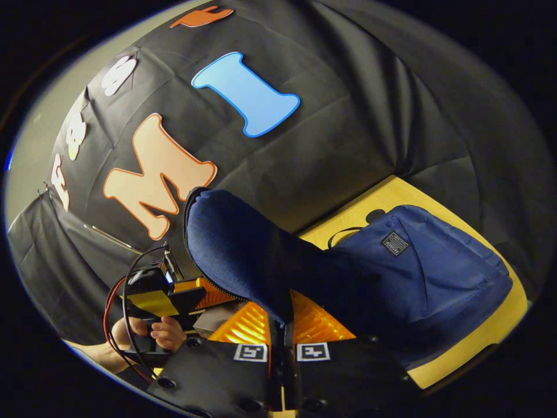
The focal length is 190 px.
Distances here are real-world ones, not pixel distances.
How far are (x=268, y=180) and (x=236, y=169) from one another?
0.09 meters

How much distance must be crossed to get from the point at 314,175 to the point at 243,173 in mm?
181

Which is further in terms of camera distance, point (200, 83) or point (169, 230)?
point (169, 230)

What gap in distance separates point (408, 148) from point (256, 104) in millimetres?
448

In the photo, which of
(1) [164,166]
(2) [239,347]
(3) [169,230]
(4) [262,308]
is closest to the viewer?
(2) [239,347]

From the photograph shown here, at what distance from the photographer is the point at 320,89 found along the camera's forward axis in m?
0.36

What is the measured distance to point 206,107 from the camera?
38.1 centimetres

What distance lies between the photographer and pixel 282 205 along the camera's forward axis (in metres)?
0.51

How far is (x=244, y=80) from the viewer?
1.155 ft

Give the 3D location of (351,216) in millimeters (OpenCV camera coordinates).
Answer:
(198, 22, 478)

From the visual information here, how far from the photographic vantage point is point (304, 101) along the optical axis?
1.236 ft

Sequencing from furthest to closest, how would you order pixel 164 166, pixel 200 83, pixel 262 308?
1. pixel 164 166
2. pixel 200 83
3. pixel 262 308

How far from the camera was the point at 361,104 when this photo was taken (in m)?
0.38

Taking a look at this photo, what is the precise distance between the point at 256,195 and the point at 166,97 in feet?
1.38

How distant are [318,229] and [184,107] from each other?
54.6 centimetres

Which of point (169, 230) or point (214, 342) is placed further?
point (169, 230)

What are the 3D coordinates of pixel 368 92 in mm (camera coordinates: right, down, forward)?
(232, -350, 351)

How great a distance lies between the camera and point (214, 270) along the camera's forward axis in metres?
0.10

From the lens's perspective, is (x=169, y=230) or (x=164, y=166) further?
(x=169, y=230)

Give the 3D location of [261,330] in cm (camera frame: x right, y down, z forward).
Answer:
(-1.0, 7.2, 7.8)

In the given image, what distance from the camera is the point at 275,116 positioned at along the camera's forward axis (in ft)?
1.29

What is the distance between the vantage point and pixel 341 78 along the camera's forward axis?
34.0cm

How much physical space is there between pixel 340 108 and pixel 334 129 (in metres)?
0.07
